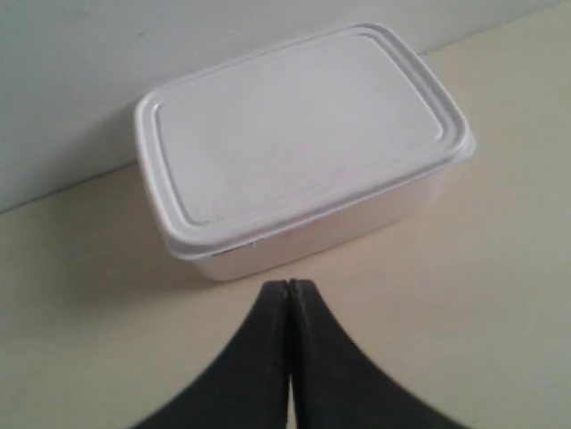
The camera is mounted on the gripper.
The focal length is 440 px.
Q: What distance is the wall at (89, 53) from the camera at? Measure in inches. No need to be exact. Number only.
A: 9
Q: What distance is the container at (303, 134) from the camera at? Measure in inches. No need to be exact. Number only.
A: 10
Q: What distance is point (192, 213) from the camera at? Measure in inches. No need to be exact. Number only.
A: 9
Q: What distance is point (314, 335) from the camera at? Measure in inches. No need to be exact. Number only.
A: 3
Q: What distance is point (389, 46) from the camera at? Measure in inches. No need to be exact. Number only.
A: 11
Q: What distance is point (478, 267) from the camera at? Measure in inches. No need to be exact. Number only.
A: 11
